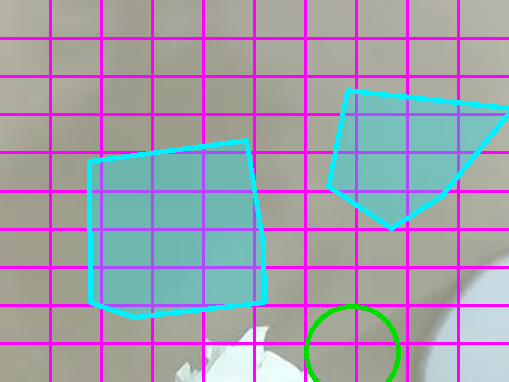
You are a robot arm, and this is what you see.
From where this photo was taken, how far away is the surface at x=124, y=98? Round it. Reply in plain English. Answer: 35 cm or so.
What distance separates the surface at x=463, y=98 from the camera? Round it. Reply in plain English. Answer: 39 cm from the camera.
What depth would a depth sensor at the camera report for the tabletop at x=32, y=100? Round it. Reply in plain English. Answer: Roughly 34 cm from the viewpoint.
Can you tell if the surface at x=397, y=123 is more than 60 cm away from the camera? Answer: no
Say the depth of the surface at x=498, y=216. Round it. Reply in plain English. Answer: Roughly 41 cm from the viewpoint.
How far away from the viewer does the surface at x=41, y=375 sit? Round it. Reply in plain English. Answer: It's roughly 36 cm from the lens.
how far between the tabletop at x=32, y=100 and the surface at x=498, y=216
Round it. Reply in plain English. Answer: Around 29 cm, point to point.
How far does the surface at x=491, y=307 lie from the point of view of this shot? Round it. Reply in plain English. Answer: The surface at x=491, y=307 sits about 37 cm away.
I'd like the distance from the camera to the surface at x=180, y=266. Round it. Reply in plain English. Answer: About 37 cm from the camera.
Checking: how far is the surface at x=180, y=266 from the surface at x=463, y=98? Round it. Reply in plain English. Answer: The distance is about 20 cm.
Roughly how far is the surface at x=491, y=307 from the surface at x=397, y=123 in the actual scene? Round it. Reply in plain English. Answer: Looks like 12 cm.
